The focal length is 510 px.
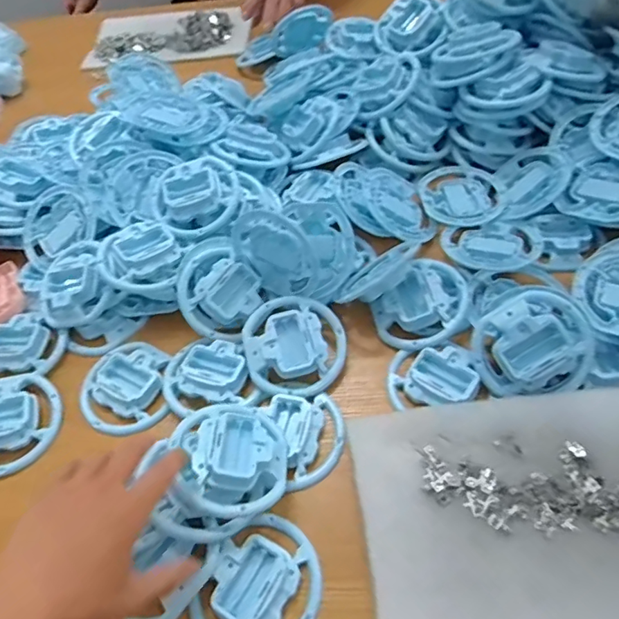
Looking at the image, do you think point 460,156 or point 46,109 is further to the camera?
point 46,109

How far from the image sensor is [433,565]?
0.393m

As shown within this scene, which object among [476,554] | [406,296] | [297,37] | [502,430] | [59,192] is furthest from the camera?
[297,37]

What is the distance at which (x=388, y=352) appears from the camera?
20.37 inches

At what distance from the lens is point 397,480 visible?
0.430 m

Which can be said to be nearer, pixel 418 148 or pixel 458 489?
pixel 458 489

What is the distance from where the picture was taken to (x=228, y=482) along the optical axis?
402mm

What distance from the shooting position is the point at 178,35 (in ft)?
3.048

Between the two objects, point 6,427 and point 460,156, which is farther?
point 460,156

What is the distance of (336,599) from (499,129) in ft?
1.786

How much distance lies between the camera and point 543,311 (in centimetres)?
46.8

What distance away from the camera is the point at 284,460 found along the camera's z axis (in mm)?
437

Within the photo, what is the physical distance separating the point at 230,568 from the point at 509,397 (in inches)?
11.14

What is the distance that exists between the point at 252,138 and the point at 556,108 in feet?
1.229

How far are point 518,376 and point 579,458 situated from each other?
82mm

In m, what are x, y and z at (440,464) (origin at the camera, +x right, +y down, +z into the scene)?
(0.114, 0.134, 0.439)

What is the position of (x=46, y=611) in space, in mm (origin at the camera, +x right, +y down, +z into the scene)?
(-138, 158, 266)

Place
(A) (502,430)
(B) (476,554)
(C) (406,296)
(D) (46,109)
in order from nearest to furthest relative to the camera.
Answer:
(B) (476,554) → (A) (502,430) → (C) (406,296) → (D) (46,109)

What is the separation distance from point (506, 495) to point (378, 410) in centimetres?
13.0

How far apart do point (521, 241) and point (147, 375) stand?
1.404 feet

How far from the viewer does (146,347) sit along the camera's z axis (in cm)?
53.8

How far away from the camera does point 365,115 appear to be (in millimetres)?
662

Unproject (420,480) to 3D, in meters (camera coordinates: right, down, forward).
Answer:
(0.095, 0.145, 0.431)
